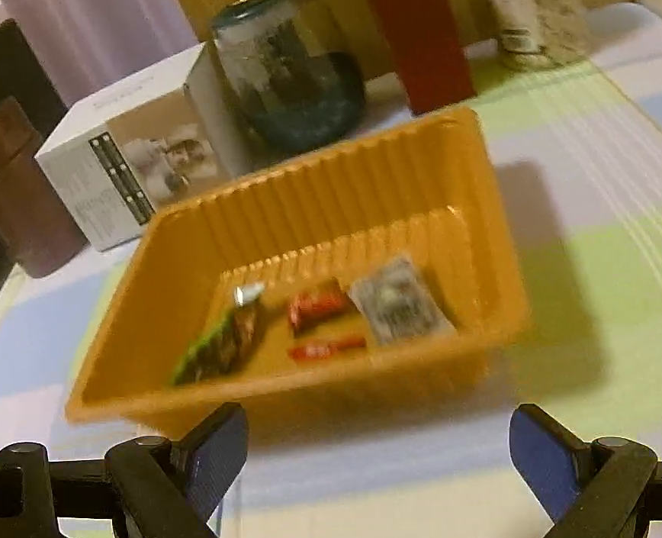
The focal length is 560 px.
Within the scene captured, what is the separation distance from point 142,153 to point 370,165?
0.791 feet

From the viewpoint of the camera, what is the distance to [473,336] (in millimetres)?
235

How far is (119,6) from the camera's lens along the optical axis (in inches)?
52.70

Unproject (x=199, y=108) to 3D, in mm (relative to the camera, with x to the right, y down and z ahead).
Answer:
(-121, -145, 499)

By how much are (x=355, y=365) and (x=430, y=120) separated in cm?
20.3

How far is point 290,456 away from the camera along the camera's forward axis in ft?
1.006

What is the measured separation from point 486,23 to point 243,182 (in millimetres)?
353

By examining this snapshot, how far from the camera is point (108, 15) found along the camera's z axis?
1345 millimetres

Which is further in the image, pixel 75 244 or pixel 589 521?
pixel 75 244

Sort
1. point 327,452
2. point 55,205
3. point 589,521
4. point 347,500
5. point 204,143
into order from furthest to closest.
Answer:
point 55,205, point 204,143, point 327,452, point 347,500, point 589,521

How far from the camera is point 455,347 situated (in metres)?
0.235

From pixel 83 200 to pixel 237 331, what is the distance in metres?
0.281

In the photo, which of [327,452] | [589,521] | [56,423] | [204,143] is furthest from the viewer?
[204,143]

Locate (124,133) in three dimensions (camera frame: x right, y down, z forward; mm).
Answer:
(-195, -127, 503)

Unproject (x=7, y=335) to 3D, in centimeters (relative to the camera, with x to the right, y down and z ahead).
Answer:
(-35.6, 7.0, 55.2)

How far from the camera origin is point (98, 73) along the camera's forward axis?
1439 millimetres

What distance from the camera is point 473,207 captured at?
13.95 inches

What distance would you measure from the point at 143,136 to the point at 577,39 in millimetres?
423

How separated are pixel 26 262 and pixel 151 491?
0.621 metres

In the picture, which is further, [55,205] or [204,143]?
[55,205]

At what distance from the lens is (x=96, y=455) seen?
370 millimetres

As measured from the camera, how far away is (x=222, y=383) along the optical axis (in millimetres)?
276

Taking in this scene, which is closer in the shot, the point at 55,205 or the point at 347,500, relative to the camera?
the point at 347,500
